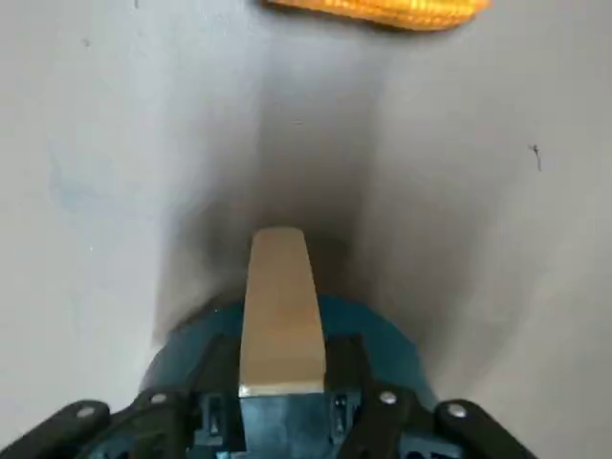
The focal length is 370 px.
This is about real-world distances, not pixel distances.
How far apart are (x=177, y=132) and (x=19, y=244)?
129 mm

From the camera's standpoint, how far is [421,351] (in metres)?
0.32

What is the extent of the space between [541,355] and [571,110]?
21.7 centimetres

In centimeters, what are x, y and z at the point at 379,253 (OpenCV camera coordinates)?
(5.1, 1.5, 27.1)

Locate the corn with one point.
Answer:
[382,10]

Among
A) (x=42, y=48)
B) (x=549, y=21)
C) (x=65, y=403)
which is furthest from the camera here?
(x=65, y=403)

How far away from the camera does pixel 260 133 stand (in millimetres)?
227

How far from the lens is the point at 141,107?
213 mm

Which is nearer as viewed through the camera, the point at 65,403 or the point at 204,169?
the point at 204,169

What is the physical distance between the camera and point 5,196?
224 millimetres

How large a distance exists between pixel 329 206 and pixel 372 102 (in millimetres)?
71

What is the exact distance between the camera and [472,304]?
0.30m

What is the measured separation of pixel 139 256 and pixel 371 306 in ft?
0.57

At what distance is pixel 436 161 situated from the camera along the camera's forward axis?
24.7 centimetres

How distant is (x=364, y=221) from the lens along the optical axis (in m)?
0.26

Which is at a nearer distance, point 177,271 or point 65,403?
point 177,271

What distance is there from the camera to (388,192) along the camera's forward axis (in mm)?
252

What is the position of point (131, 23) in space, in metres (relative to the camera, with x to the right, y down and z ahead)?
(-0.095, -0.112, 0.195)
